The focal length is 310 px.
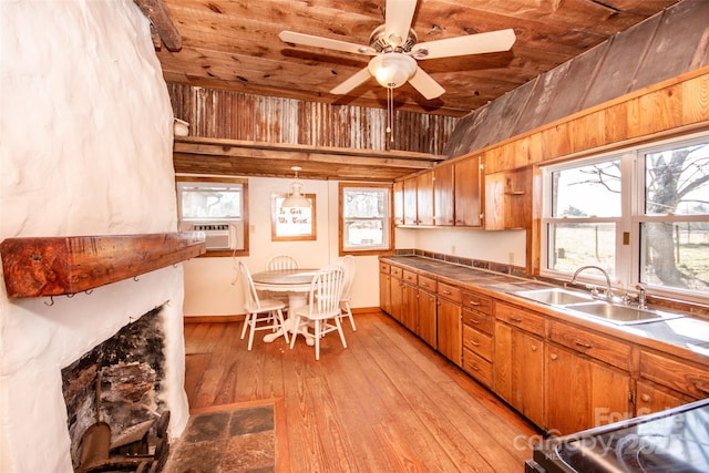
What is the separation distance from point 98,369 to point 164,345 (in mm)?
385

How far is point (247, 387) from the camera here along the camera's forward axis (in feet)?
8.91

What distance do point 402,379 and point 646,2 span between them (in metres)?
3.15

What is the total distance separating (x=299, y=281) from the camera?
3.50m

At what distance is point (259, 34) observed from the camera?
6.98ft

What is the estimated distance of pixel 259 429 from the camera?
2.12m

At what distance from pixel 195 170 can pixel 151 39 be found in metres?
2.46

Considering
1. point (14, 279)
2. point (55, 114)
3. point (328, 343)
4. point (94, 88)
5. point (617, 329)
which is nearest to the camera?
point (14, 279)

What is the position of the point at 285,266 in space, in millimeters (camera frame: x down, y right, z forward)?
(451, -1044, 4637)

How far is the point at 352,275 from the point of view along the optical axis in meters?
3.96

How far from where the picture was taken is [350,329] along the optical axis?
13.7ft

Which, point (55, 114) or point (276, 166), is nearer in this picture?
point (55, 114)

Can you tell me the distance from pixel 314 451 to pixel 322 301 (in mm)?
1605

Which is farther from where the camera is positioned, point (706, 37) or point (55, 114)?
point (706, 37)

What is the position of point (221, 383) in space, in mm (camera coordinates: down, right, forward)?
(1322, -1198, 2760)

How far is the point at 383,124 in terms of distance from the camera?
3.49 meters

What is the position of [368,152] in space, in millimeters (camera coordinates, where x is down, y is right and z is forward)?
(-936, 154, 3418)

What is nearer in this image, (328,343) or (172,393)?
(172,393)

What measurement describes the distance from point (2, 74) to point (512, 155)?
2976 mm

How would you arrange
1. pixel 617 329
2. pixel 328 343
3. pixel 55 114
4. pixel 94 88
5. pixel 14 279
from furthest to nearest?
pixel 328 343 > pixel 617 329 > pixel 94 88 > pixel 55 114 > pixel 14 279

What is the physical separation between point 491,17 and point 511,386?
8.32ft

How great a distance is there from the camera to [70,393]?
1302 millimetres

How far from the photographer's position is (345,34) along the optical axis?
2133 millimetres
